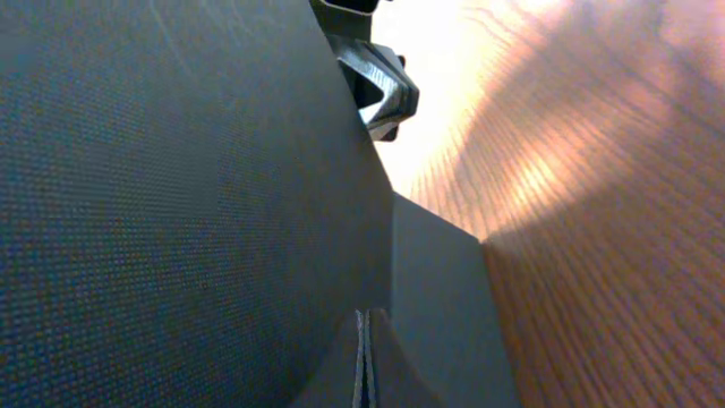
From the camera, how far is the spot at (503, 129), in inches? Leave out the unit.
12.0
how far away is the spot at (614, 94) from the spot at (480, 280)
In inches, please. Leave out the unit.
5.4
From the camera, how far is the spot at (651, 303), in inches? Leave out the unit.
6.0
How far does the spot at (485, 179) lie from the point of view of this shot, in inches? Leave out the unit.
11.7
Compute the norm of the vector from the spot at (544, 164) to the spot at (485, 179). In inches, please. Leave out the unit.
2.3
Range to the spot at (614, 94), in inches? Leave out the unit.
8.6
